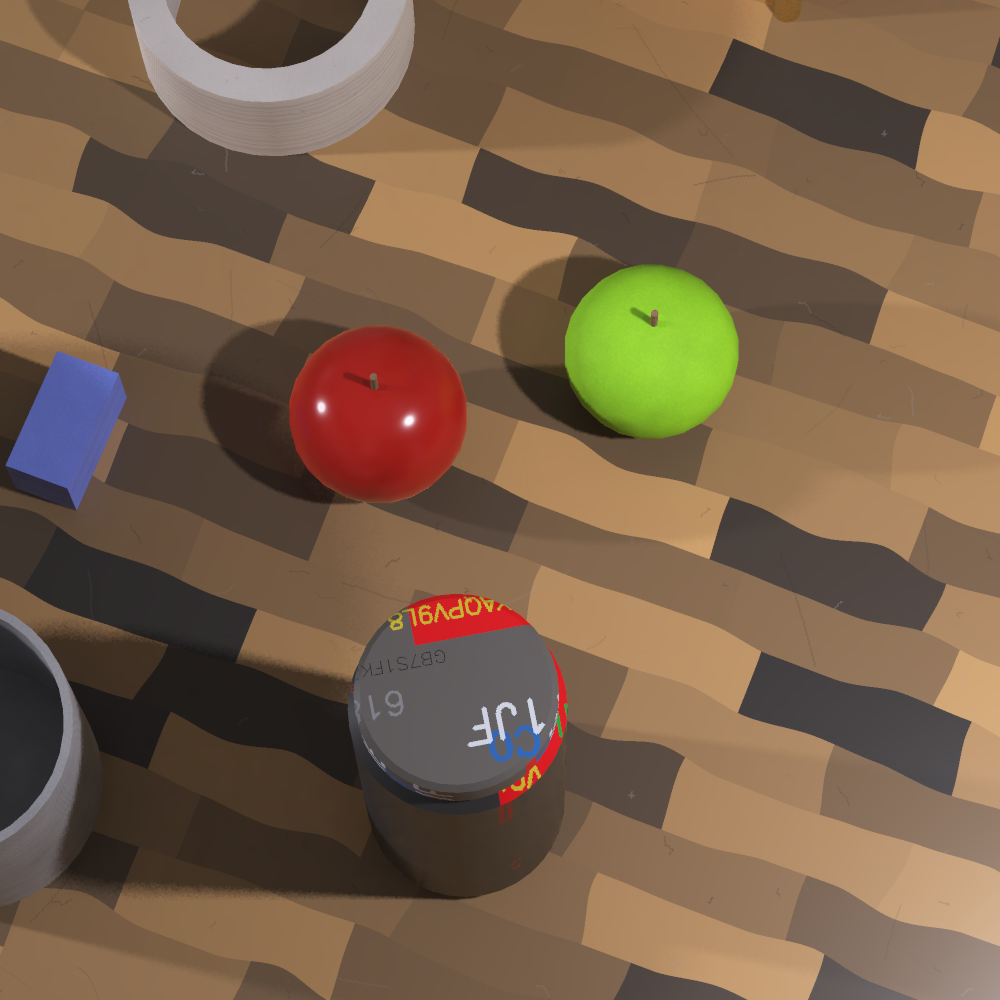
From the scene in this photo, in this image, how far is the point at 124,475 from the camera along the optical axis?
1.25 m

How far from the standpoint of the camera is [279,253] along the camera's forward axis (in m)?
1.28

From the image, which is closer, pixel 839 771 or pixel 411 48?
pixel 839 771

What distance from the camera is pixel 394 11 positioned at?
1252 millimetres

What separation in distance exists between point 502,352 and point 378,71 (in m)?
0.11

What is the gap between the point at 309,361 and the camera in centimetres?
121.8

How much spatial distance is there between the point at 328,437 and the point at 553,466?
9.2cm

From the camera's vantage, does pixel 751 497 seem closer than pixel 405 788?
No

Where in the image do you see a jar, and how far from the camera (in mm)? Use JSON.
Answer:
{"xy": [460, 743], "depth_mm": 1062}

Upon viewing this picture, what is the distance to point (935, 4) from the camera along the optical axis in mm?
1303

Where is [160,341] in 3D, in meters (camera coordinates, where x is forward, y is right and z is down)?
(1.266, -0.122, -0.057)

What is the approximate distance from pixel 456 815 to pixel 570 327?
22.0 cm

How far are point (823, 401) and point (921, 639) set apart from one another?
0.307 ft

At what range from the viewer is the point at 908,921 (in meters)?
1.20

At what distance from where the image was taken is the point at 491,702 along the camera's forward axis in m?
1.07

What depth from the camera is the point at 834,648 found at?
48.37 inches

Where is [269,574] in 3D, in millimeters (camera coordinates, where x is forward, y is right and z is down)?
(1239, -81, 26)
